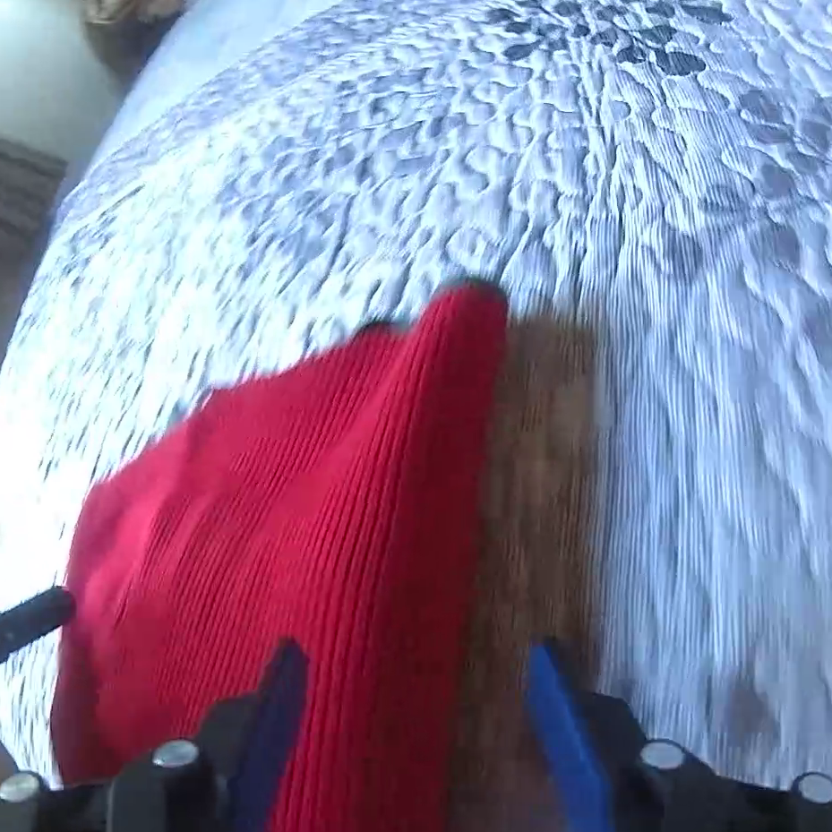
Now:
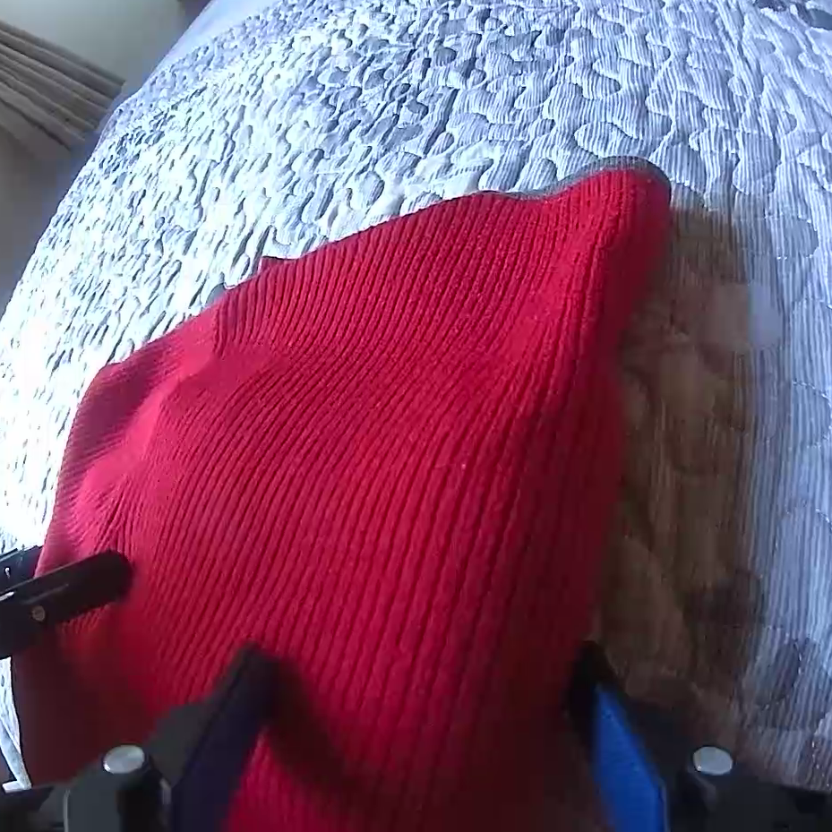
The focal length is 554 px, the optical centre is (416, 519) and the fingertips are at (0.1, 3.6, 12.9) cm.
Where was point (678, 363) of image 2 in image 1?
[528, 456]
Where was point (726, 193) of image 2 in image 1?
[573, 290]
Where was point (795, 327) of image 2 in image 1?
[624, 414]
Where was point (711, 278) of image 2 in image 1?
[556, 377]
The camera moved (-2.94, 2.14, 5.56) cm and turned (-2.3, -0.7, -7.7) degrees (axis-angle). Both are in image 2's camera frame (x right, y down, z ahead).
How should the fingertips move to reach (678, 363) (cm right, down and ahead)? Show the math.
In image 1: (528, 456)
Lens distortion: too large to triangulate
Depth: about 14.0 cm
Right of the camera: about 7.4 cm
Down from the camera: about -4.4 cm
Offset = (right, down, depth) - fingertips = (7.4, -4.4, 14.0) - (0.1, 3.6, 12.9) = (7.3, -8.0, 1.1) cm
Between the fingers? no
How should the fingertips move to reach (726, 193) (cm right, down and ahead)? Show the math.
In image 1: (573, 290)
Lens distortion: too large to triangulate
Depth: about 14.8 cm
Right of the camera: about 11.0 cm
Down from the camera: about -11.6 cm
Offset = (right, down, depth) - fingertips = (11.0, -11.6, 14.8) - (0.1, 3.6, 12.9) = (10.9, -15.2, 1.9) cm
Between the fingers? no
